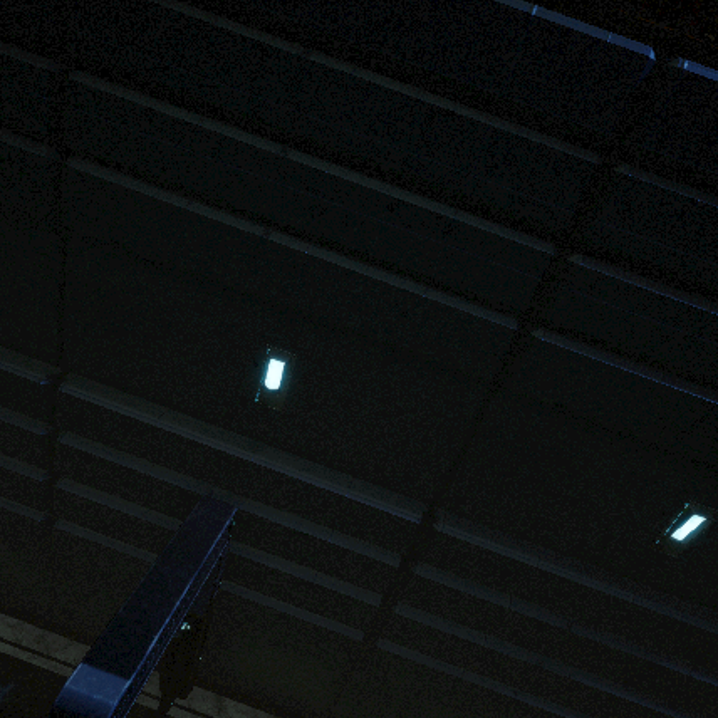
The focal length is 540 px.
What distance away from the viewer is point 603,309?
6.23m

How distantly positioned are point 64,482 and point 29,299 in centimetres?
306

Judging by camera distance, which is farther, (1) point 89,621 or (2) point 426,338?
(1) point 89,621

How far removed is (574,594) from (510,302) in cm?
460

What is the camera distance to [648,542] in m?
7.42

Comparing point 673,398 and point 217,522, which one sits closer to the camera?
point 673,398

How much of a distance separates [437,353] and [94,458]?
563 cm

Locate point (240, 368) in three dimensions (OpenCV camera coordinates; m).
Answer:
(-1.66, 0.16, 7.54)

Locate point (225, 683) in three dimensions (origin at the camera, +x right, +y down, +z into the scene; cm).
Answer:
(-272, 661, 1021)

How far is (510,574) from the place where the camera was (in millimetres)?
7762

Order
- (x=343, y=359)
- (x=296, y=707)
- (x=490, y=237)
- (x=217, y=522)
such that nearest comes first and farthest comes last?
(x=490, y=237) < (x=343, y=359) < (x=217, y=522) < (x=296, y=707)

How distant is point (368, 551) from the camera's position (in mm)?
8137

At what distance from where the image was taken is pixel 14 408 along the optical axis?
324 inches

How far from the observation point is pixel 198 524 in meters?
7.58

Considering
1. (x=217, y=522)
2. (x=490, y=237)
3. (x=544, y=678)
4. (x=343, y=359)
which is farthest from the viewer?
(x=544, y=678)

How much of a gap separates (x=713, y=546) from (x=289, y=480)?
19.9ft

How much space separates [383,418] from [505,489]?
6.66ft

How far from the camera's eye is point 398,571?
8.16m

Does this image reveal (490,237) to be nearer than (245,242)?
Yes

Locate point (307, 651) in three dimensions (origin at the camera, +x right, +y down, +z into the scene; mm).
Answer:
(-957, 5468, 9444)

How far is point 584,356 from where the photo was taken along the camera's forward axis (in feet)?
21.1

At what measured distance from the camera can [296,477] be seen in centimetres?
781

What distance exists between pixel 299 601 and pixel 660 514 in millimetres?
5731
